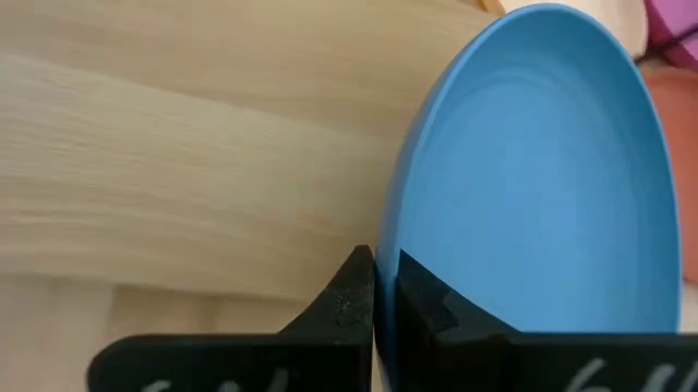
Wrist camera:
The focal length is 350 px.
**Question:** Tell me the distance from the viewpoint to the spot at (255, 161).
**Answer:** 16.2 cm

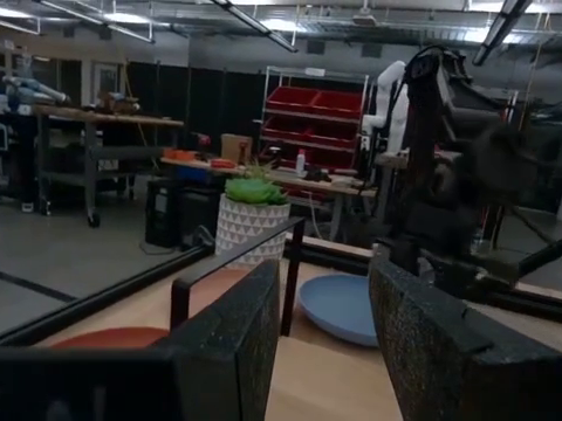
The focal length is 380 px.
**Question:** Tell me the distance from the viewpoint to the spot at (169, 209).
**Answer:** 306.2 cm

